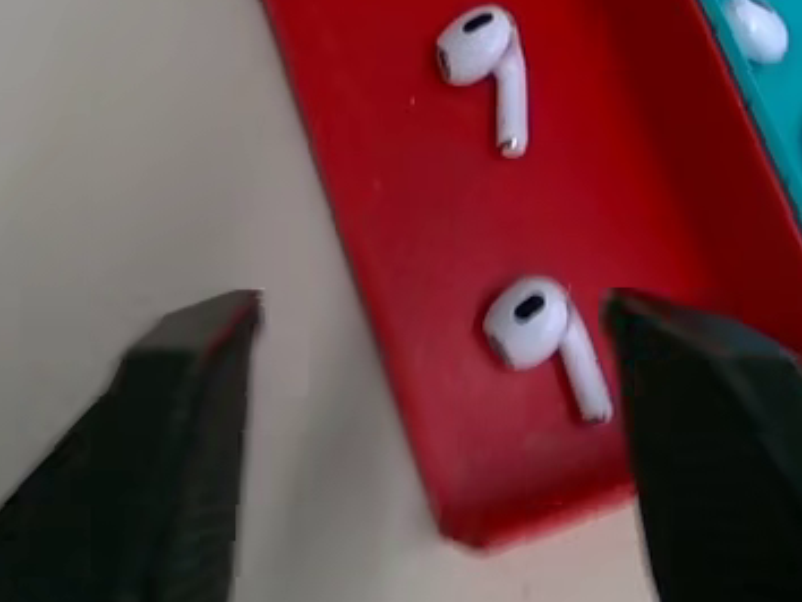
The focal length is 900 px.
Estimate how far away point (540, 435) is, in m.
0.197
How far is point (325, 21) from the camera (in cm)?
21.9
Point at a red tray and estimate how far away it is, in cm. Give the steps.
Pixel: (644, 188)
Opposite edges: (324, 182), (714, 43)
Size in the image = sqrt((714 - 324)^2 + (182 - 43)^2) = 414 px
Real size: about 9.3 cm
Depth = focal length * real size / size in the image = 900 * 9.3 / 414 = 20.2 cm
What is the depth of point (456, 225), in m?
0.210
